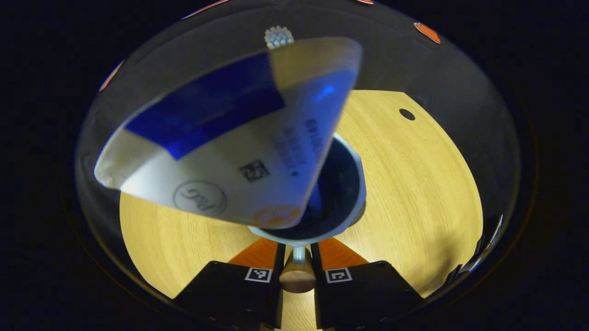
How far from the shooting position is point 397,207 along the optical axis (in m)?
0.24

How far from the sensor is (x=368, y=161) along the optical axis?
0.967 ft

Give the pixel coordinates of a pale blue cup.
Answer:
(360,184)

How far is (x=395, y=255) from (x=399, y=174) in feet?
0.66

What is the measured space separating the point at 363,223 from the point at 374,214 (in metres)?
0.03

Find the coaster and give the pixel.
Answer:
(358, 214)

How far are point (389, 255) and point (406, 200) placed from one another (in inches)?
5.35

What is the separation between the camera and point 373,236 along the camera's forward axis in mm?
218

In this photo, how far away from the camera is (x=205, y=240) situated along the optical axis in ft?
0.77

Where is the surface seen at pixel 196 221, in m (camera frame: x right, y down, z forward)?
(-0.216, 0.133, 0.256)

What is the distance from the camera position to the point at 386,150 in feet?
0.99

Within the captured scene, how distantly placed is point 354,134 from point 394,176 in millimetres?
151

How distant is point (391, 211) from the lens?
236 millimetres

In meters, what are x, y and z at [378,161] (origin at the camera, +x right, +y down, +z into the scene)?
(0.190, -0.018, 0.291)

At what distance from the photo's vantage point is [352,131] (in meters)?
0.34

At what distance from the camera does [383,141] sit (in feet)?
1.04
